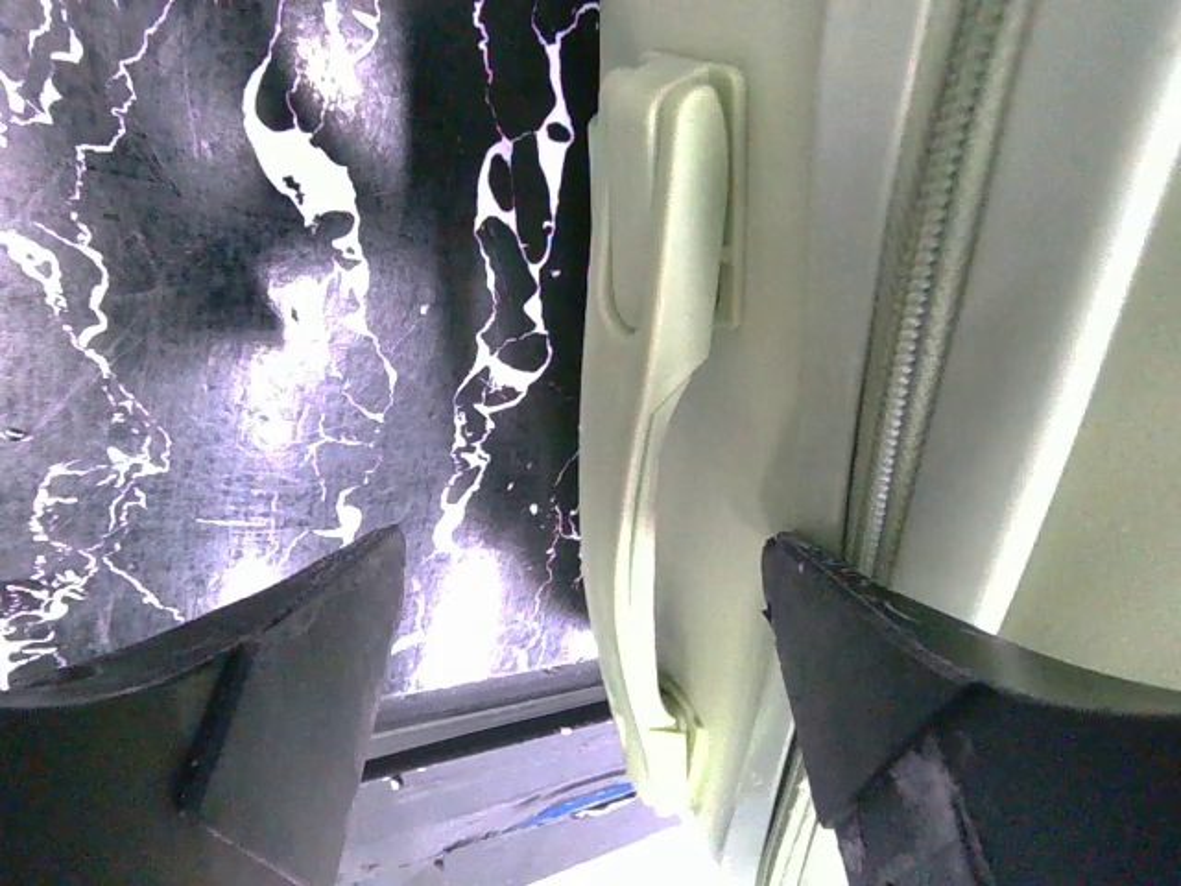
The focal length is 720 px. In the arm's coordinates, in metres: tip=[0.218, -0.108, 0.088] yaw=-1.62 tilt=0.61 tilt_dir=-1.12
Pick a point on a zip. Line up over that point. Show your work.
Zip: at (914, 277)
Spot straight below the gripper: (440, 383)
Offset right in the image ≈ 0.026 m
Offset up in the image ≈ 0.065 m
Image right, in the arm's axes = (cos(yaw), sin(yaw)) = (cos(-1.62), sin(-1.62)) = (-0.049, -0.999)
Image up, in the arm's axes = (-sin(yaw), cos(yaw)) = (0.999, -0.049)
Move = offset right × image right + offset up × image up = 0.026 × (-0.049, -0.999) + 0.065 × (0.999, -0.049) = (0.064, -0.029) m
Goal = tip + move = (0.218, -0.108) + (0.064, -0.029) = (0.282, -0.137) m
Distance to move = √(0.064² + (-0.029)²) = 0.070 m
Lined up already (within 0.02 m)? 0.070 ≥ 0.02, so no
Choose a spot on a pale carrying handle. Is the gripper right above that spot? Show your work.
Pale carrying handle: at (665, 277)
Spot straight below the gripper: (440, 383)
Offset right in the image ≈ 0.014 m
Offset up in the image ≈ 0.055 m
Image right, in the arm's axes = (cos(yaw), sin(yaw)) = (cos(-1.62), sin(-1.62)) = (-0.049, -0.999)
Image up, in the arm's axes = (-sin(yaw), cos(yaw)) = (0.999, -0.049)
Move = offset right × image right + offset up × image up = 0.014 × (-0.049, -0.999) + 0.055 × (0.999, -0.049) = (0.054, -0.017) m
Goal = tip + move = (0.218, -0.108) + (0.054, -0.017) = (0.272, -0.125) m
Distance to move = √(0.054² + (-0.017)²) = 0.057 m
Lined up (within 0.02 m)? 0.057 ≥ 0.02, so no
